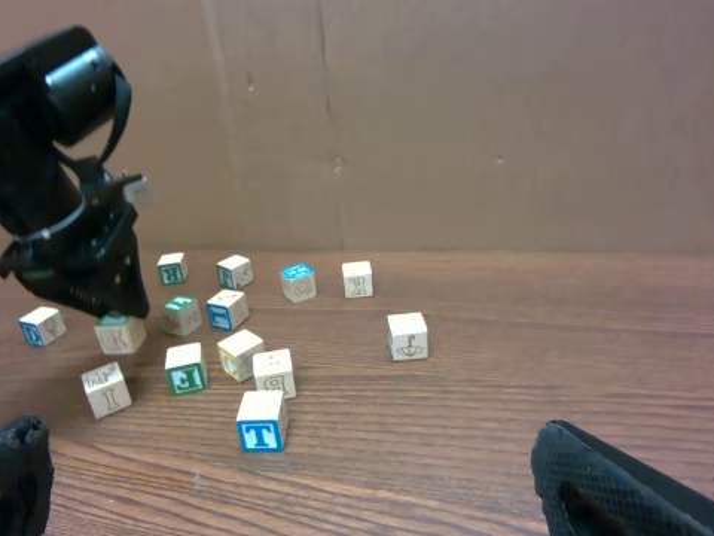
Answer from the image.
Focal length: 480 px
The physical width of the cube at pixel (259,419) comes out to 34 millimetres.
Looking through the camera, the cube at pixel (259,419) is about 331 millimetres away.
